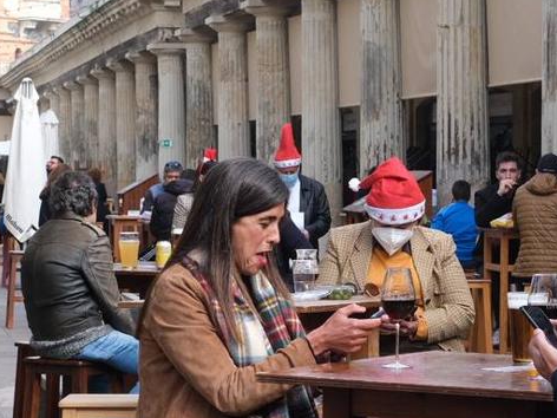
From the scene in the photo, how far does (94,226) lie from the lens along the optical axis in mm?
8810

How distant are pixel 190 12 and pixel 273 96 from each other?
5914mm

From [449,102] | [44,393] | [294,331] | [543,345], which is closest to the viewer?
[543,345]

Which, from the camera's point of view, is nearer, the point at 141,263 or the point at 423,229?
the point at 423,229

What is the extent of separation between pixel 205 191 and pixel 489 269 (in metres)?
9.75

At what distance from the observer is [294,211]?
13.0 meters

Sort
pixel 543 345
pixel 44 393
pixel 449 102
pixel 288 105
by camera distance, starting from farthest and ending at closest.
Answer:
pixel 288 105, pixel 449 102, pixel 44 393, pixel 543 345

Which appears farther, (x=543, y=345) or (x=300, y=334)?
(x=300, y=334)

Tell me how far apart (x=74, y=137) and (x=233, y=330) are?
4867cm

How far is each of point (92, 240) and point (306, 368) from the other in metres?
3.70

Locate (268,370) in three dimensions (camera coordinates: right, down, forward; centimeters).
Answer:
(-3, 43, 445)

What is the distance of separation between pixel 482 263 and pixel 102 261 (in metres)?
7.82

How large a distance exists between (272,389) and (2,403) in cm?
725

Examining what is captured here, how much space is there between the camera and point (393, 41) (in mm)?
22943

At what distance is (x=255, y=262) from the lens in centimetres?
475

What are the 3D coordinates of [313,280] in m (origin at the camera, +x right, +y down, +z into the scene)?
(0.14, 0.30, 6.93)

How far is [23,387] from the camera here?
7.71m

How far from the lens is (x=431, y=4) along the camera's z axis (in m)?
21.9

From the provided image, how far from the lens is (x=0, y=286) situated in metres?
25.3

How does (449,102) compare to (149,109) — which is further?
(149,109)

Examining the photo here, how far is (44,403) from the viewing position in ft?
30.5

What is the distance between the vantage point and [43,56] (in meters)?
54.8

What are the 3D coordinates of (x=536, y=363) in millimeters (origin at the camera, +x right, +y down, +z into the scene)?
(625, 373, 4033)
